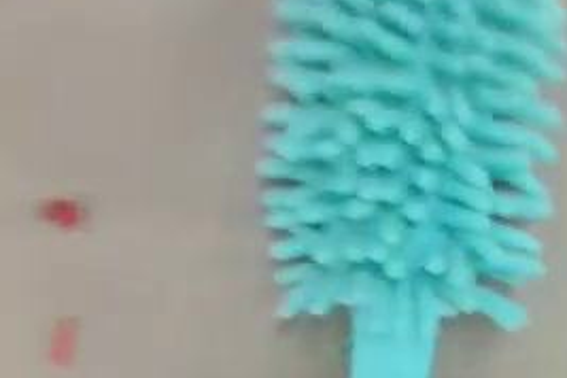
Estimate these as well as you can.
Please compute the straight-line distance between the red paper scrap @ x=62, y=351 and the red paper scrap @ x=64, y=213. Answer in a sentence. The real-world distance between the red paper scrap @ x=62, y=351 and the red paper scrap @ x=64, y=213 is approximately 6cm.
